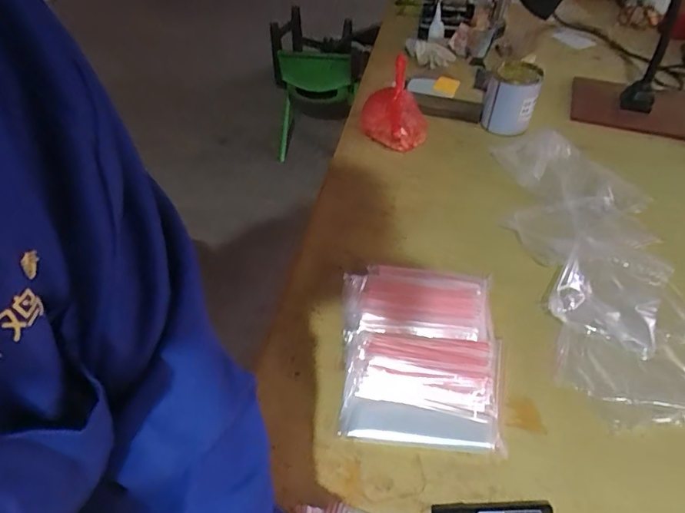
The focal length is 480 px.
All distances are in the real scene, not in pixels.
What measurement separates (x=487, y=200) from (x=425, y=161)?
166mm

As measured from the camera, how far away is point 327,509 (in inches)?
21.38

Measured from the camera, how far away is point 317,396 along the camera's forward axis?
65.1 cm

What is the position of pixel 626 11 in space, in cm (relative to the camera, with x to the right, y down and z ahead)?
(79.9, -69.0, 134.7)

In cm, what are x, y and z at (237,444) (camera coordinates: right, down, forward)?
(-7.8, 13.8, 35.4)

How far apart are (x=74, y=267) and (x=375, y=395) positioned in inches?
18.09

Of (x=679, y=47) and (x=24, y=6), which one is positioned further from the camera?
(x=679, y=47)

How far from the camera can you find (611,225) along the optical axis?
81.9cm

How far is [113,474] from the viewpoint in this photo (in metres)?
0.297

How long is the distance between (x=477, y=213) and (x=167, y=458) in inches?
26.83

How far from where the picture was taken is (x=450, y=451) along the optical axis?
23.18 inches

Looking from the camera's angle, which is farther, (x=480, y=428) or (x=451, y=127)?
(x=451, y=127)

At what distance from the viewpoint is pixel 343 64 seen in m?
1.551

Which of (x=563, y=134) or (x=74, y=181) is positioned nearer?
(x=74, y=181)

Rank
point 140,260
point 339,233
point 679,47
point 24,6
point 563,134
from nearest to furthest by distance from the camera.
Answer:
point 24,6
point 140,260
point 339,233
point 563,134
point 679,47

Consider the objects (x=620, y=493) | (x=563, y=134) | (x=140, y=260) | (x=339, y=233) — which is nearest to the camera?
(x=140, y=260)

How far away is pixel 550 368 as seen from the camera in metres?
0.656

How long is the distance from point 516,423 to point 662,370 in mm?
217

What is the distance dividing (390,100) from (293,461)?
0.708 metres

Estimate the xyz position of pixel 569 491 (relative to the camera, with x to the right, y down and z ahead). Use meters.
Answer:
(0.264, 0.275, 0.559)

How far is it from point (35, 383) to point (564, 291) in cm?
67.8

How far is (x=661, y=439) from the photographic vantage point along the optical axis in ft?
1.930

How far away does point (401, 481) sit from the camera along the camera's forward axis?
0.571m
